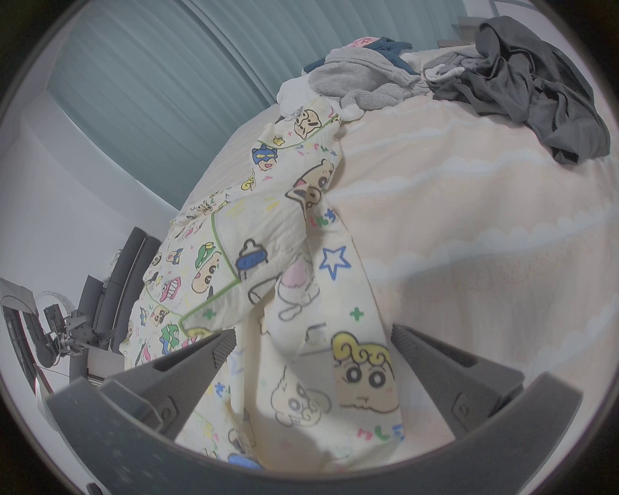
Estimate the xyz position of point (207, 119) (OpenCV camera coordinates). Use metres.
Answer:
(-0.806, -1.010, 0.982)

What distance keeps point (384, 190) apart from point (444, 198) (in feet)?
0.16

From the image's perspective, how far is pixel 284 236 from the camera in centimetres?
9.9

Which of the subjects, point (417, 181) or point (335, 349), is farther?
point (417, 181)

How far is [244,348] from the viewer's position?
0.10m

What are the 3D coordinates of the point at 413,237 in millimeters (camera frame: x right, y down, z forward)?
(69, -6, 100)

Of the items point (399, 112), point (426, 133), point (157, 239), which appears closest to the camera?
point (426, 133)

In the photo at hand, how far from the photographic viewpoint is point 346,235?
5.01 inches

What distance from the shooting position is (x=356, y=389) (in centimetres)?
7.1

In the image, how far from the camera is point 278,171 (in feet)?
0.43

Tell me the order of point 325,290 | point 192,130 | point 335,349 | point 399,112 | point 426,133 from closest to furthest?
point 335,349, point 325,290, point 426,133, point 399,112, point 192,130

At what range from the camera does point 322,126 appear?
215 millimetres

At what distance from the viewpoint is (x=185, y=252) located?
252mm

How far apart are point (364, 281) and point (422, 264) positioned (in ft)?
0.12

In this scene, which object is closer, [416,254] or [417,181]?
[416,254]

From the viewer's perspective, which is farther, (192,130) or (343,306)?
(192,130)

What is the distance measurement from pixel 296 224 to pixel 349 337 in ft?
0.24

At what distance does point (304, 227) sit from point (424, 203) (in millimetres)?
91

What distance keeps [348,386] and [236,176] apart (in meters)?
0.40

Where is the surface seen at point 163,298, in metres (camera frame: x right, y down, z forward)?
(-0.231, 0.080, 0.205)

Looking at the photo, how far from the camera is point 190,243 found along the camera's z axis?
24.9 cm

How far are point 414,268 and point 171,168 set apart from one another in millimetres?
2011

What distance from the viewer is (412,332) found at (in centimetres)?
7.0
